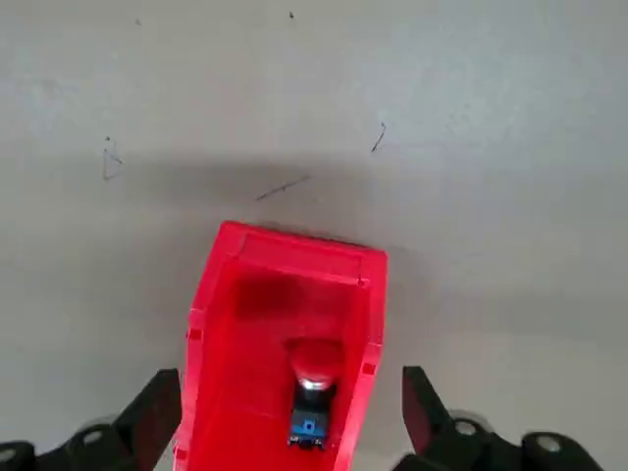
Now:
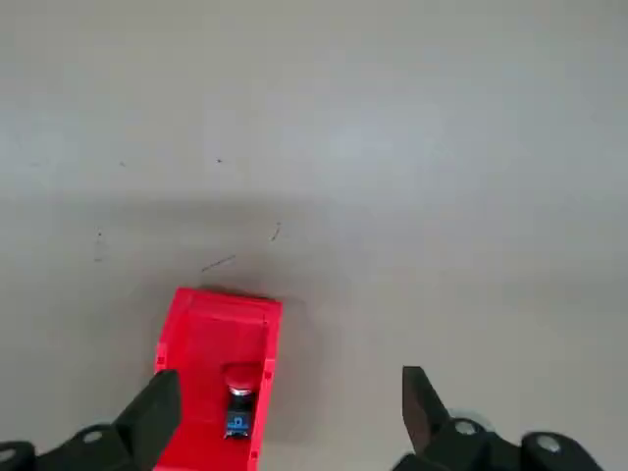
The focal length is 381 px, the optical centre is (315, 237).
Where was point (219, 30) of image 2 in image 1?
out of view
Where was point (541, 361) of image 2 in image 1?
out of view
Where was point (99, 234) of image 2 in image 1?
[108, 138]
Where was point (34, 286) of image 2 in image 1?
[23, 215]
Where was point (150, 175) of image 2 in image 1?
[181, 39]
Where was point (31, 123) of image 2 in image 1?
out of view
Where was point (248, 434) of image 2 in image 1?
[323, 443]
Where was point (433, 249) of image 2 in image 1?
out of view
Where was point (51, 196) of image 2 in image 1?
[33, 76]
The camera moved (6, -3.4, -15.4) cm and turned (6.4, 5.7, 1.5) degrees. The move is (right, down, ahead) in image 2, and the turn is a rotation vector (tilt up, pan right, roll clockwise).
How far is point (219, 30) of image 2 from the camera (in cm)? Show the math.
In image 1: out of view, so can't triangulate
Depth ≈ 38.8 cm
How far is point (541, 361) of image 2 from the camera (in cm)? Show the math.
In image 1: out of view, so can't triangulate
Depth ≈ 45.9 cm
